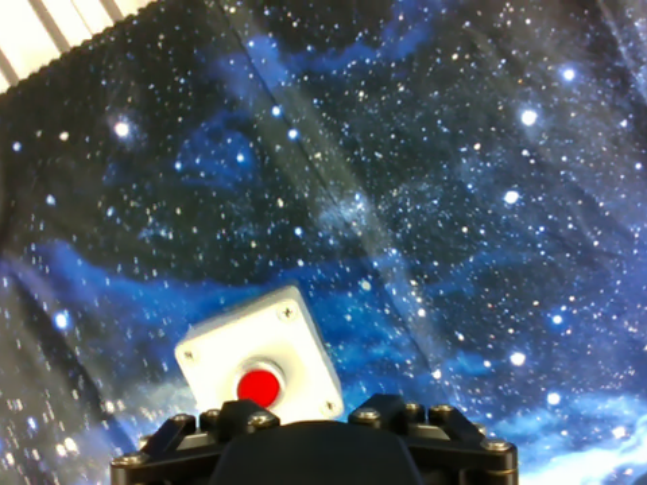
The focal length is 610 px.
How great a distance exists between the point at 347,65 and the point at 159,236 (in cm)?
16.9

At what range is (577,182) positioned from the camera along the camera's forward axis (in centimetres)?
41.3

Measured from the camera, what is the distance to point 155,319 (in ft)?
1.368

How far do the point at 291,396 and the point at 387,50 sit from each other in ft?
0.749

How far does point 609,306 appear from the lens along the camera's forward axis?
16.68 inches

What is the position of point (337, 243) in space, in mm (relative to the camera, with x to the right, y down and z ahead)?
(10, 0, 414)

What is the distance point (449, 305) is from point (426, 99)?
0.140m

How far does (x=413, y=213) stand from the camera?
1.355 ft

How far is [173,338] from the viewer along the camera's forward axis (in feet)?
1.374

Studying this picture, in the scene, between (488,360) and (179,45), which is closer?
(179,45)

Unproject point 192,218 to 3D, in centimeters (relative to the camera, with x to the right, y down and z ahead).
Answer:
(-8.9, -1.6, 41.0)

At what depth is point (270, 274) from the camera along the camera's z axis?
41.6 centimetres

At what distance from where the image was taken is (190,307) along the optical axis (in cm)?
41.7

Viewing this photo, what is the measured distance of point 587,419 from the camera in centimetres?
43.2

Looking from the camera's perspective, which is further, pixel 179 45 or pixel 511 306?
pixel 511 306

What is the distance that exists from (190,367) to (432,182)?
0.197 metres

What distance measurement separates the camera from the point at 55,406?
1.384 ft

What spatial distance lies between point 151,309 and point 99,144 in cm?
11.5

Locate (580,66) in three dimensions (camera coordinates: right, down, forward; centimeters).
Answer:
(16.9, -11.5, 40.5)

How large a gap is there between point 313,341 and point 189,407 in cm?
13.6
